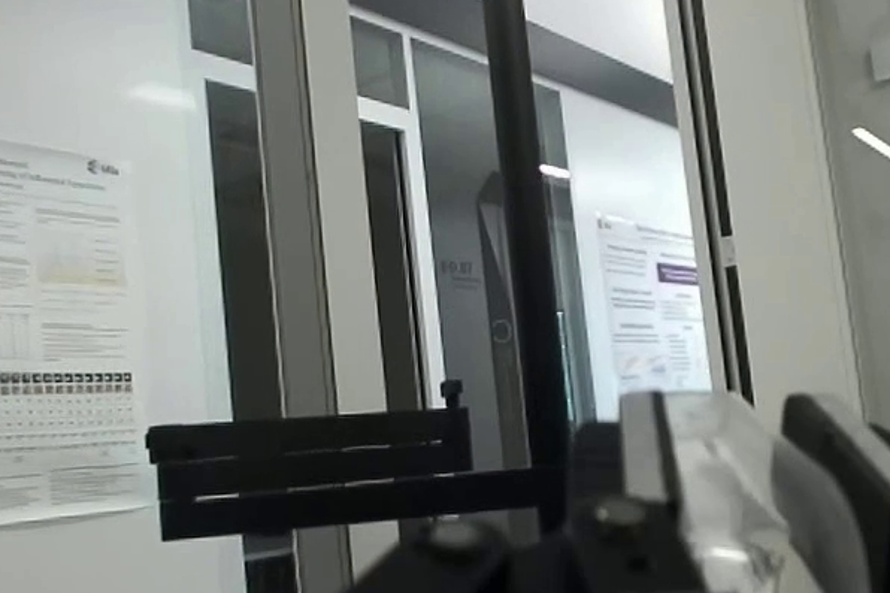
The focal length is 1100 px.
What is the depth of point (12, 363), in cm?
242.8
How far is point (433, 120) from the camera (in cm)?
406.6
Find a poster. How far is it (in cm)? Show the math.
Location: (30, 423)
Endpoints: (16, 145), (36, 520)
Apparent size = sqrt((36 - 16)**2 + (520 - 145)**2) = 376 px
True size ~ 84.7 cm
Depth = focal length * true size / apparent size = 1100 * 84.7 / 376 = 247.8 cm
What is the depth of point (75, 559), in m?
2.48
